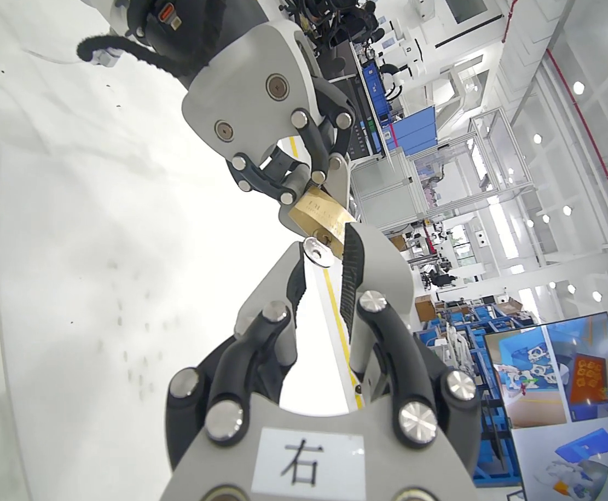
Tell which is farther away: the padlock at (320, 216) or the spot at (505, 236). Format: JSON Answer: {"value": "spot at (505, 236)"}
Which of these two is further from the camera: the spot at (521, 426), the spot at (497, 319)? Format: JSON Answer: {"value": "spot at (497, 319)"}
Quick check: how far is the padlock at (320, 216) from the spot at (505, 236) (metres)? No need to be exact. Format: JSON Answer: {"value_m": 7.1}
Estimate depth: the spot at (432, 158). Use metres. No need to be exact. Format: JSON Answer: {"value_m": 3.0}
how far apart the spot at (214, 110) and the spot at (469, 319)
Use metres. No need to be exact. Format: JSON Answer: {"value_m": 6.2}
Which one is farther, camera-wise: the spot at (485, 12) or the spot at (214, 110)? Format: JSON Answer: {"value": "spot at (485, 12)"}
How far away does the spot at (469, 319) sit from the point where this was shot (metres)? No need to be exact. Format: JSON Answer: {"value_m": 5.1}
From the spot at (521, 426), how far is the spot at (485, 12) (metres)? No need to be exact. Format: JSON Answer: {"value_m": 6.9}
